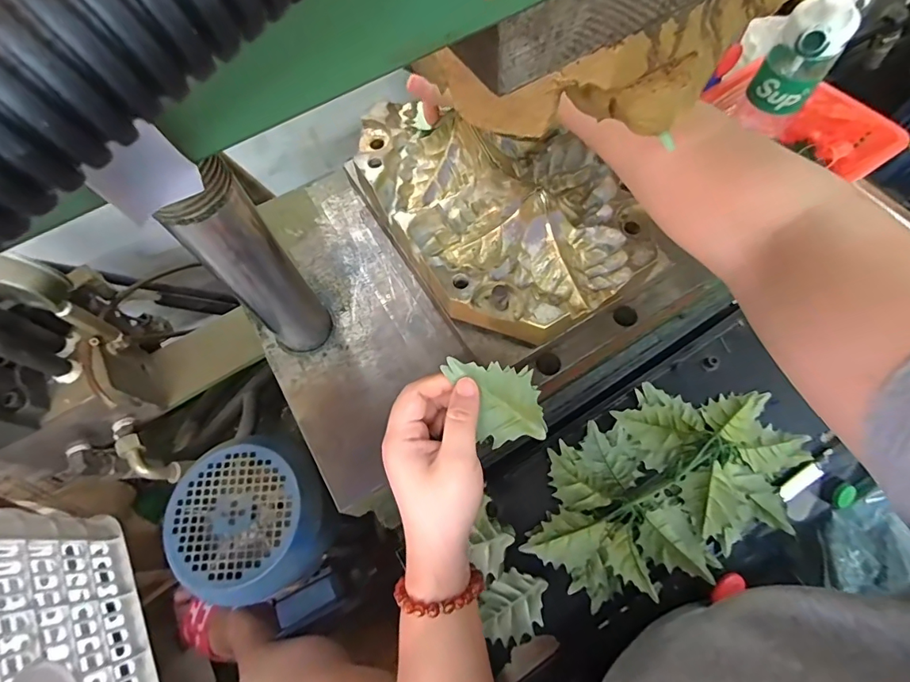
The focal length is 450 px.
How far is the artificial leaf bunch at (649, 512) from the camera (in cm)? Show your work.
Endpoints: (548, 459), (812, 459)
Real size ≈ 26.2 cm
Size in pixels = 812 - 548 = 264 px
Depth = focal length × real size / size in pixels = 450 × 26.2 / 264 = 44.7 cm
